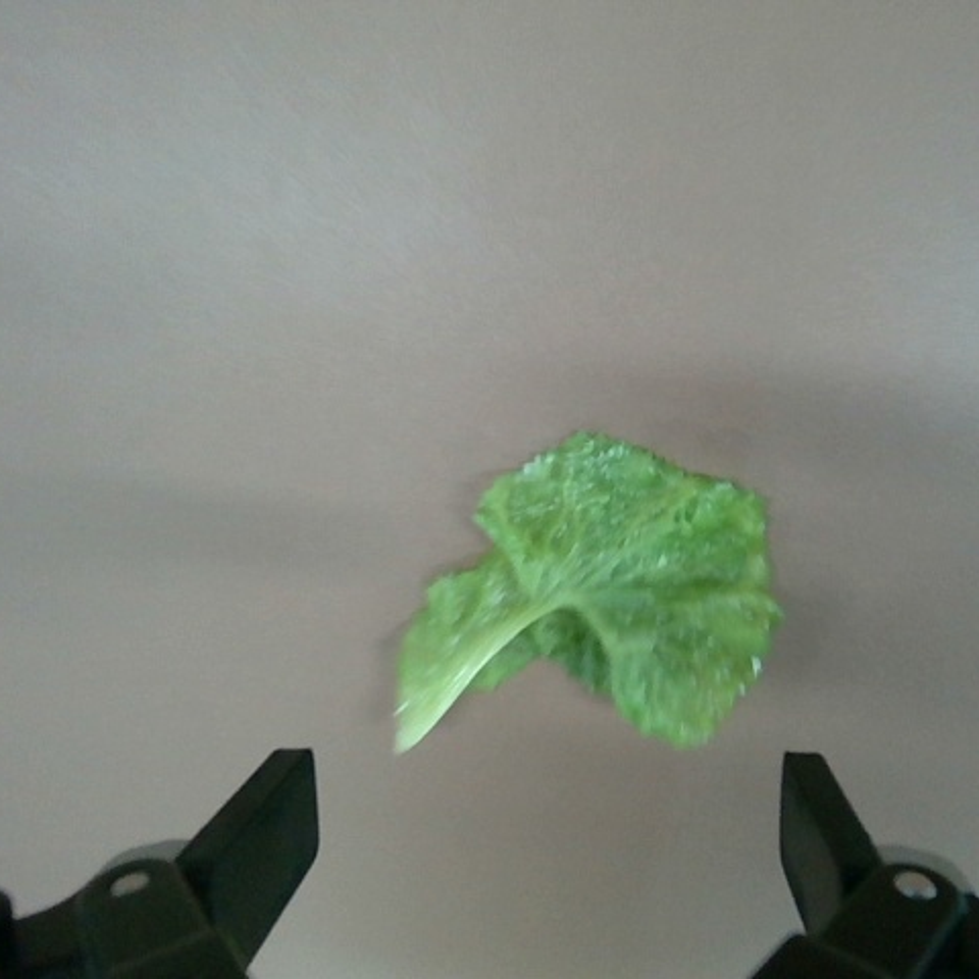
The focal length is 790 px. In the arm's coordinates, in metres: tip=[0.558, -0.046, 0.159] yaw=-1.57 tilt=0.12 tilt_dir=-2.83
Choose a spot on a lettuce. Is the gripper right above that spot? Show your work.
Lettuce: at (614, 602)
Spot straight below the gripper: (557, 577)
Gap right in the picture ≈ 0.023 m
Gap up in the picture ≈ -0.011 m
Picture right, in the arm's axes = (cos(yaw), sin(yaw)) = (cos(-1.57), sin(-1.57)) = (0.001, -1.000)
Picture up, in the arm's axes = (-sin(yaw), cos(yaw)) = (1.000, 0.001)
Move = gap right × picture right + gap up × picture up = 0.023 × (0.001, -1.000) + (-0.011) × (1.000, 0.001) = (-0.011, -0.023) m
New position = tip + move = (0.558, -0.046) + (-0.011, -0.023) = (0.547, -0.069) m
Length of the move = √((-0.011)² + (-0.023)²) = 0.025 m
Lined up (within 0.02 m)? 0.025 ≥ 0.02, so no
